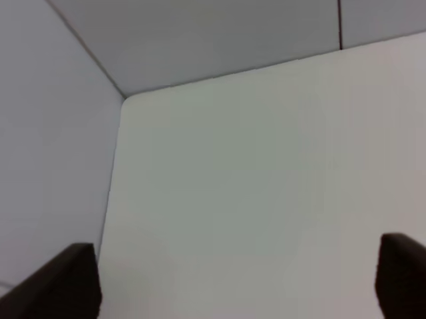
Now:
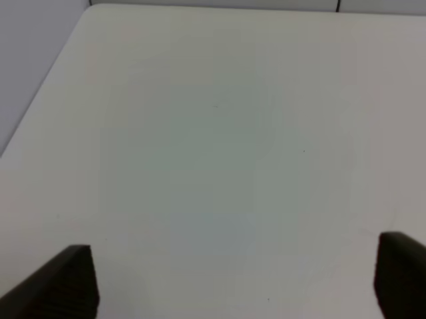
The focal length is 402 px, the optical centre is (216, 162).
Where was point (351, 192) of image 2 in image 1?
hidden
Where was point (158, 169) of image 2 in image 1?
[220, 263]
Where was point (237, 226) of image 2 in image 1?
[296, 307]
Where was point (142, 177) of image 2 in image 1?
[209, 274]
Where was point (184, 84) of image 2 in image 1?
[220, 170]
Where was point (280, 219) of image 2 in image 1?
[331, 293]
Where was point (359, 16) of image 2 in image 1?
[363, 52]
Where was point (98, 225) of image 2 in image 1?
out of view
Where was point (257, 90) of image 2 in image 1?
[284, 162]
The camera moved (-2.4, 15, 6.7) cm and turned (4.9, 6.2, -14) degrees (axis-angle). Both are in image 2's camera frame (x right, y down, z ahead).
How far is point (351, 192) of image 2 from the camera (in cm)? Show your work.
Same point in image 1: hidden, so can't triangulate
Estimated depth ≈ 39.7 cm
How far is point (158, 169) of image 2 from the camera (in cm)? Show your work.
Same point in image 1: (220, 263)
Lens distortion: small
With the camera's turn undone = (220, 263) rotated by (-4.9, -6.2, 14) degrees = (147, 294)
Parallax in y = 294 − 169 = 125 px
Pixels from centre = 294 − 162 = 132 px
Depth = (focal length × move down − pixels from centre × move ahead) / parallax = (402 × 15 − 132 × 6.7) / 125 = (6030 − 884.4) / 125 = 5145.6 / 125 = 41.2 cm
